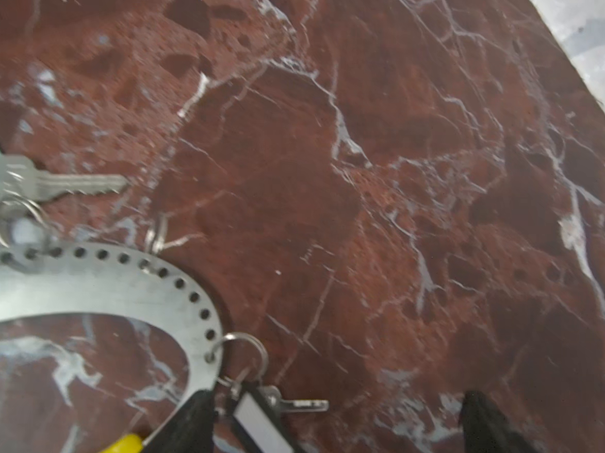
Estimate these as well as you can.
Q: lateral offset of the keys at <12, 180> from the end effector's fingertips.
Estimate: 13.0 cm left.

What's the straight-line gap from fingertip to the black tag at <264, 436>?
I estimate 5.6 cm.

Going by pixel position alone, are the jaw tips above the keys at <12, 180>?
No.

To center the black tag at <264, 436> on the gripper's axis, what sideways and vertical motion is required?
Go 2.5 cm left and 4.6 cm down.

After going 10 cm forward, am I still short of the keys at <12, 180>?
No.

